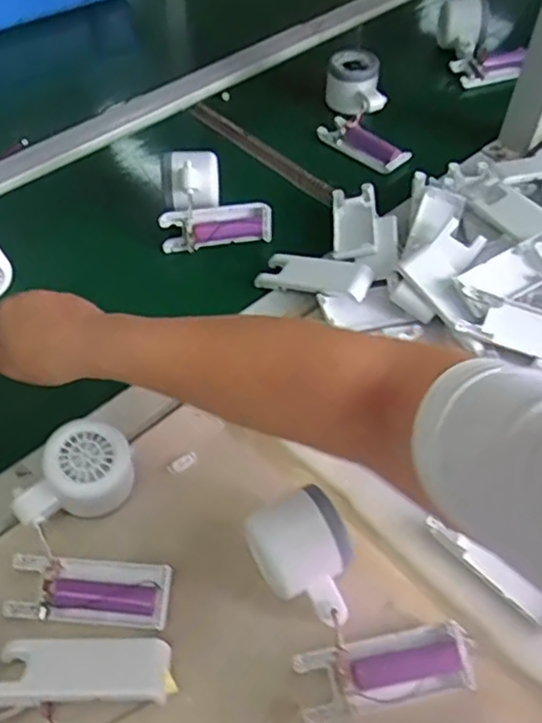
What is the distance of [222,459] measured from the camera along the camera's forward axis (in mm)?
481

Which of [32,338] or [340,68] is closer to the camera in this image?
[32,338]

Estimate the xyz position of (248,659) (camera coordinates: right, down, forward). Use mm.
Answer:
(-14, 185, 395)

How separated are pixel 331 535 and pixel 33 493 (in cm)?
20.0

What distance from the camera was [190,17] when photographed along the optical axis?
1089mm

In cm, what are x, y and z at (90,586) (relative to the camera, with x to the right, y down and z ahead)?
(-11.7, 14.6, 40.9)

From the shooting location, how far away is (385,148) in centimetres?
69.1

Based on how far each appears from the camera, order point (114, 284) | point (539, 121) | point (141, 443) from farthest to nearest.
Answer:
point (539, 121), point (114, 284), point (141, 443)

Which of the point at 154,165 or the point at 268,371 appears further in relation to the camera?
the point at 154,165

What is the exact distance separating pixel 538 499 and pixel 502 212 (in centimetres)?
40.4

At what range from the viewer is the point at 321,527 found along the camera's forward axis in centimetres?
39.4

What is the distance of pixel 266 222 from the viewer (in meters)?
0.613

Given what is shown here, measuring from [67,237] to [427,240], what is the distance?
1.113 ft

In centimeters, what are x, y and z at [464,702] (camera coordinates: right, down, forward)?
(11.6, 20.5, 38.4)

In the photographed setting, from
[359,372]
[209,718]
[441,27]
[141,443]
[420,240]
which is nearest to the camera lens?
[359,372]

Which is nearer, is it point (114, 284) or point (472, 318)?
point (472, 318)

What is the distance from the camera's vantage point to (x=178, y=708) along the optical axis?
380 mm

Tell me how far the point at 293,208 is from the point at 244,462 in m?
0.327

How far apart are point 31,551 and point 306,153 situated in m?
0.535

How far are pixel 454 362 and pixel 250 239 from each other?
1.153 feet

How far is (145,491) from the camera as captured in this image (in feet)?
1.537

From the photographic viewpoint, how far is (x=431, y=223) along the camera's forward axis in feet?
1.904

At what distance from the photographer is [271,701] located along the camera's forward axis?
1.252 feet
